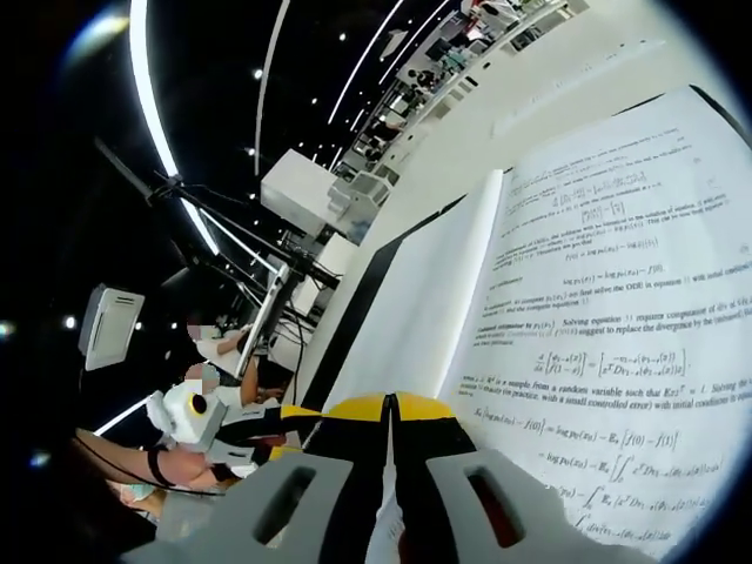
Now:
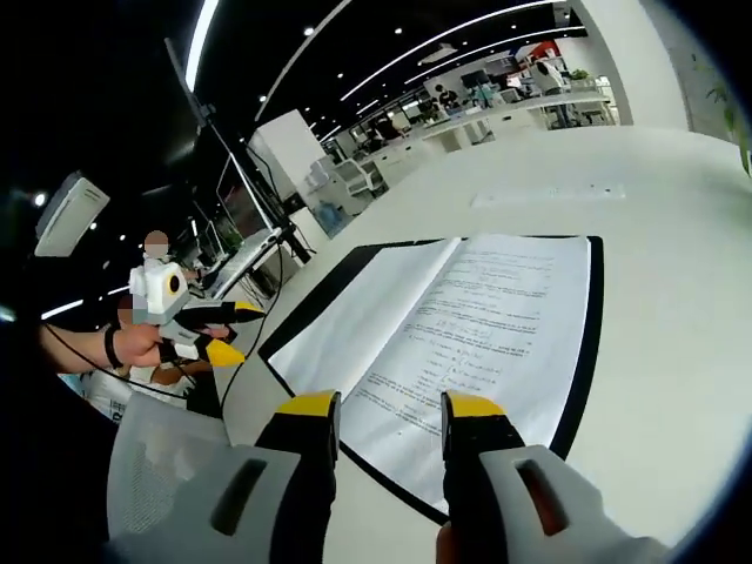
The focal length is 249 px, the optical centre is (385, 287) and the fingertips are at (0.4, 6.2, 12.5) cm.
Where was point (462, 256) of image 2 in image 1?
[525, 190]
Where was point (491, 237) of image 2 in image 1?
[549, 149]
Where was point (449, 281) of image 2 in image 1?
[525, 221]
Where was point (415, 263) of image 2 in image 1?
[450, 232]
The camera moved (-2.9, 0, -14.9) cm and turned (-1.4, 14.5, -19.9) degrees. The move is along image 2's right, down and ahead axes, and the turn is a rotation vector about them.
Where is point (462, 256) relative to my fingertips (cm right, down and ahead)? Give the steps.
Same point in image 1: (525, 190)
Lens distortion: too large to triangulate
Depth: about 30.3 cm
Right of the camera: about 9.7 cm
Down from the camera: about -3.9 cm
Offset = (right, down, depth) - fingertips = (9.7, -3.9, 30.3) - (0.4, 6.2, 12.5) = (9.3, -10.1, 17.8) cm
Between the fingers? no
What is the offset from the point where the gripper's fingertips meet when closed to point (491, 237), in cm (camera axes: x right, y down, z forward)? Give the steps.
Same point in image 1: (549, 149)
Lens distortion: too large to triangulate
Depth: about 30.1 cm
Right of the camera: about 13.9 cm
Down from the camera: about -6.5 cm
Offset = (right, down, depth) - fingertips = (13.9, -6.5, 30.1) - (0.4, 6.2, 12.5) = (13.5, -12.7, 17.6) cm
Between the fingers? no
